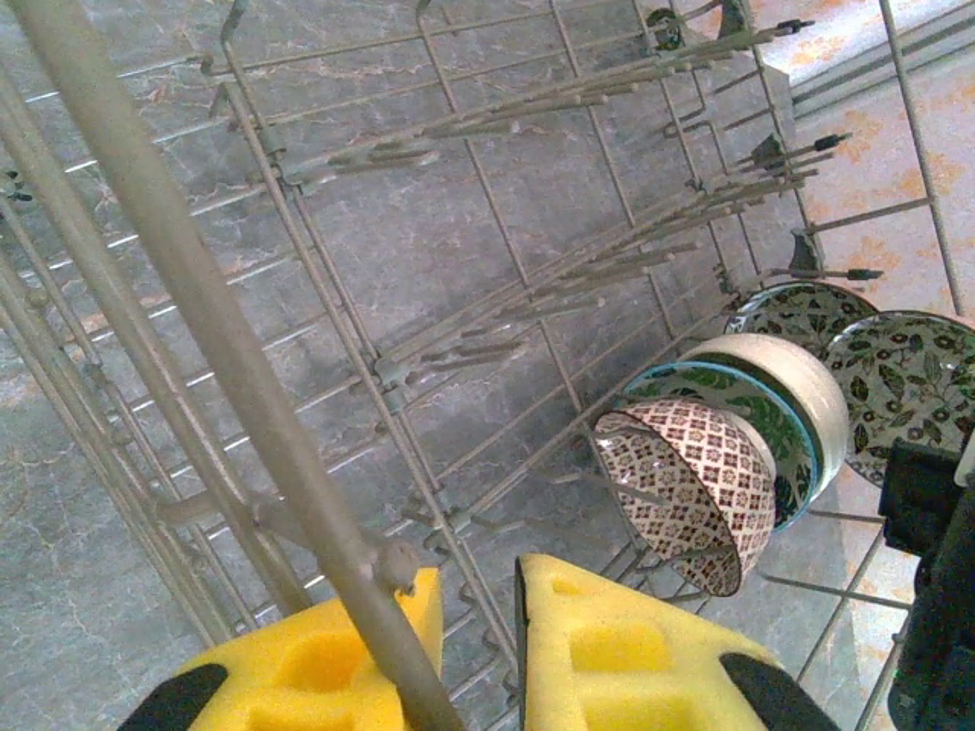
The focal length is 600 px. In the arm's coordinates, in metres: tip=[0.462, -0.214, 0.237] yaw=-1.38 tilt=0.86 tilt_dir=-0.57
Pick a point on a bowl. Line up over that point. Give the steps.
Bowl: pixel (773, 361)
Going straight down, the gripper lands at: (188, 502)
Offset right in the picture ~ 0.265 m
Offset up in the picture ~ 0.066 m
Picture right, in the arm's axes = (cos(yaw), sin(yaw)) = (cos(-1.38), sin(-1.38)) = (0.190, -0.982)
Picture up, in the arm's axes = (-sin(yaw), cos(yaw)) = (0.982, 0.190)
Move = offset right * picture right + offset up * picture up = 0.265 * (0.190, -0.982) + 0.066 * (0.982, 0.190) = (0.115, -0.248) m
Target = tip + move = (0.462, -0.214) + (0.115, -0.248) = (0.577, -0.462) m
Length of the move = sqrt(0.115**2 + (-0.248)**2) = 0.273 m
Already lined up (within 0.02 m)? 0.273 >= 0.02, so no
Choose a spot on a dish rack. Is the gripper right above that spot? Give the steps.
Dish rack: pixel (442, 372)
Going straight down, the gripper lands at: (188, 502)
Offset right in the picture ~ 0.134 m
Offset up in the picture ~ 0.066 m
Picture right, in the arm's axes = (cos(yaw), sin(yaw)) = (cos(-1.38), sin(-1.38)) = (0.190, -0.982)
Picture up, in the arm's axes = (-sin(yaw), cos(yaw)) = (0.982, 0.190)
Move = offset right * picture right + offset up * picture up = 0.134 * (0.190, -0.982) + 0.066 * (0.982, 0.190) = (0.090, -0.119) m
Target = tip + move = (0.462, -0.214) + (0.090, -0.119) = (0.552, -0.333) m
Length of the move = sqrt(0.090**2 + (-0.119)**2) = 0.149 m
Lined up (within 0.02 m)? 0.149 >= 0.02, so no
